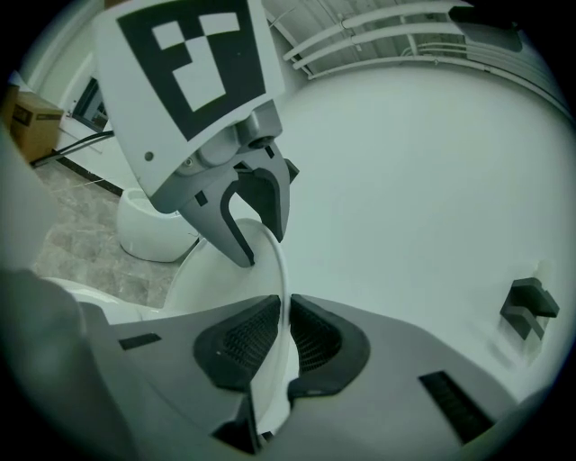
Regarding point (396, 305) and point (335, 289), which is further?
point (335, 289)

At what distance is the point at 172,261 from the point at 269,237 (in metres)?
1.219

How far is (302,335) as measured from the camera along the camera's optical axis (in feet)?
0.277

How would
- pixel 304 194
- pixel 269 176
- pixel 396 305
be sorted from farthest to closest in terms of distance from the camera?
pixel 304 194 → pixel 396 305 → pixel 269 176

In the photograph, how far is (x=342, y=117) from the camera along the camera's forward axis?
65.7cm

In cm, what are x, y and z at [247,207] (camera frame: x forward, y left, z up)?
(90.5, 27.0, 15.7)

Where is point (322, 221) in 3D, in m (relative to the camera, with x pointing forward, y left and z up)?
(0.515, -0.138, 0.037)

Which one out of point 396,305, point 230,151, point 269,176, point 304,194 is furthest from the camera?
point 304,194

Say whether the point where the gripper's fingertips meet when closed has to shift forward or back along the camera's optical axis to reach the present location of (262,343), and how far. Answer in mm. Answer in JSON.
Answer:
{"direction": "back", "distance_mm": 29}

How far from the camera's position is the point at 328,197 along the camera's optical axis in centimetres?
53.5

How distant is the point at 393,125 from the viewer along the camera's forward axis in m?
0.429

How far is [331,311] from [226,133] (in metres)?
0.119

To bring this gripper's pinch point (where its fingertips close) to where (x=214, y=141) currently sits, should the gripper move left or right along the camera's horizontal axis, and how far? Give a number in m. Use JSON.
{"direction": "left", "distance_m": 0.030}

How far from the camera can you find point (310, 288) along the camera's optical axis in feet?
1.458

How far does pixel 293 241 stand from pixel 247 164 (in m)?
0.480

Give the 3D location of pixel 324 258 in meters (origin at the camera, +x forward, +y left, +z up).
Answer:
(0.456, -0.130, -0.098)

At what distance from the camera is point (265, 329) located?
0.271 ft

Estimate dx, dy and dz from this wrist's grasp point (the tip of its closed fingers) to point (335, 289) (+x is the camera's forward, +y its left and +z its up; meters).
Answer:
(0.287, -0.158, -0.131)

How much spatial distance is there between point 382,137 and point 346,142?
0.172 meters

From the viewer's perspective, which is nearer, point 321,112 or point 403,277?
point 403,277

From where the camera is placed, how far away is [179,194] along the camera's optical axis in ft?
0.206

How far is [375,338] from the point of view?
0.045 m

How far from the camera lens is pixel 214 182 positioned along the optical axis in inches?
3.09

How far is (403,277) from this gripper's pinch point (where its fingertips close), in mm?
371

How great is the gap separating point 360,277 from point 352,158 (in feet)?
1.599

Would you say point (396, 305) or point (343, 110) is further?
point (343, 110)

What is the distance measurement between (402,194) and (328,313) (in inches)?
18.79
